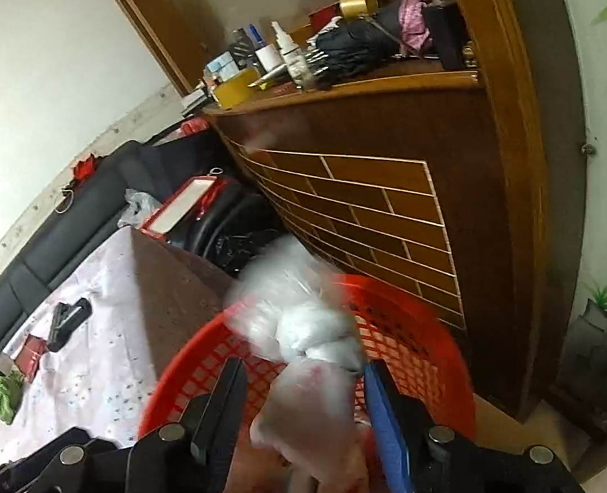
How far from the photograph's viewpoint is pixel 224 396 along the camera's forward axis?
94 mm

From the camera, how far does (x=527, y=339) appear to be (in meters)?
0.430

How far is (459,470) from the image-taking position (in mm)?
59

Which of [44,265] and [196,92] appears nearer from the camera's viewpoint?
[196,92]

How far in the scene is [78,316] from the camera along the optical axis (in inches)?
18.75

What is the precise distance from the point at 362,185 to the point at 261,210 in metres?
0.655

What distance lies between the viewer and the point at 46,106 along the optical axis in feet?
4.216

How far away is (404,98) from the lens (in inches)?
13.32

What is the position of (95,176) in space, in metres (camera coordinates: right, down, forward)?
(-0.979, -0.350, 1.399)

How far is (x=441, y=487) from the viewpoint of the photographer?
5.8 centimetres

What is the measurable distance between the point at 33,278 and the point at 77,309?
1224 mm

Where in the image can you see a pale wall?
(2,31)

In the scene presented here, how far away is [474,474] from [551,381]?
811 mm

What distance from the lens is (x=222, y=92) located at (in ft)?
2.155

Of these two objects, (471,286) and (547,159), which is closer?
(547,159)

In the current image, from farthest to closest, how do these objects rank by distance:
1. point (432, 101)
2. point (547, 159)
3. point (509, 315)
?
point (509, 315)
point (432, 101)
point (547, 159)

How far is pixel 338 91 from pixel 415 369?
13.24 inches

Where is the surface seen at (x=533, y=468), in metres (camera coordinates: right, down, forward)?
(0.057, 0.053, 0.058)
